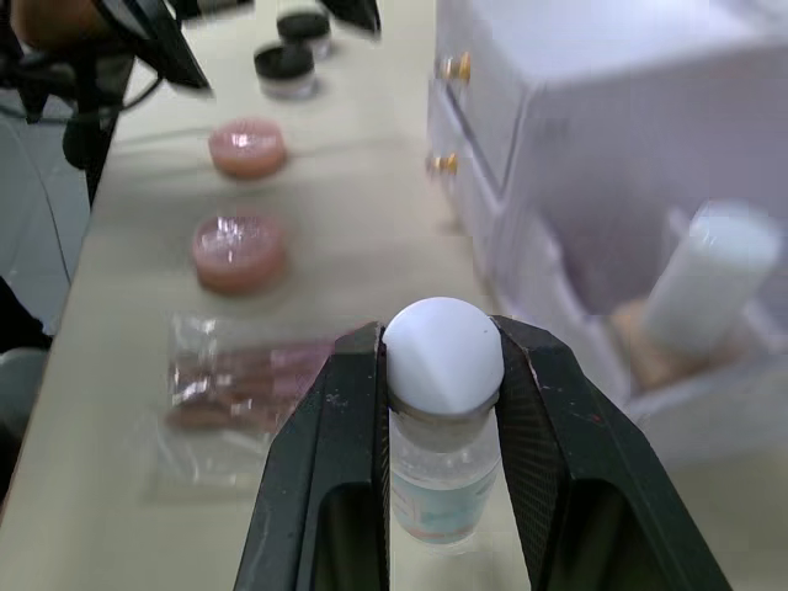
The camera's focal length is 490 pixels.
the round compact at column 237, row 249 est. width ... 5.1 cm
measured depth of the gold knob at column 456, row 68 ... 25.7 cm
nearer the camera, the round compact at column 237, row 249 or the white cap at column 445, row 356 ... The white cap
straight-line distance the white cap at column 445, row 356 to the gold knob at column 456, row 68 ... 21.9 cm
